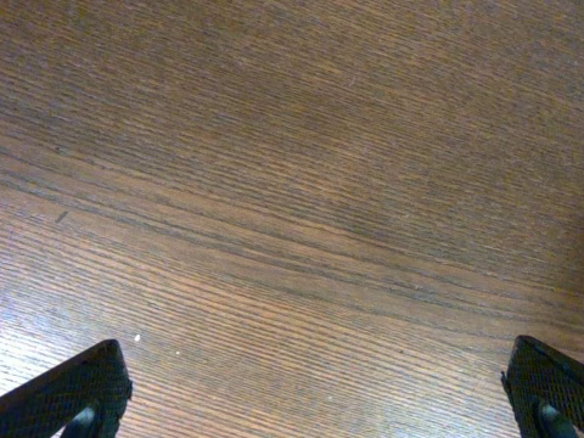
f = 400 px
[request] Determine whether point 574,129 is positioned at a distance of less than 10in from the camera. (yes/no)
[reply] yes
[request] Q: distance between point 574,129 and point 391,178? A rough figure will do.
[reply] 3in
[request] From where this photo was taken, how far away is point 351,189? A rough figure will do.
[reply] 7in
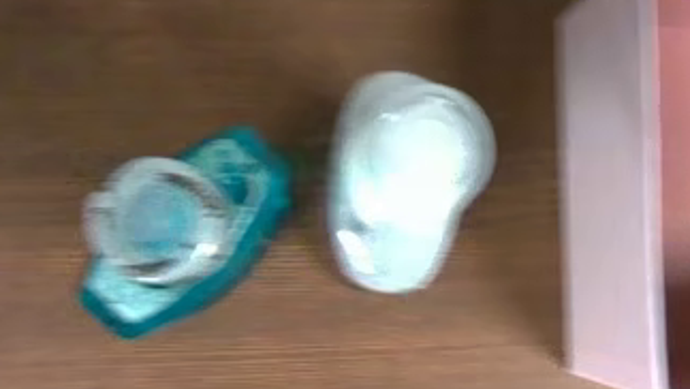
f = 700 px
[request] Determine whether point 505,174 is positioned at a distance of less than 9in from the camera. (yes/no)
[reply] no
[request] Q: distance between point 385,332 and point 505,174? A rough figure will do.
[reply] 4in
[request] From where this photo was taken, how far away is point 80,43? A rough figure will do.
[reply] 14in
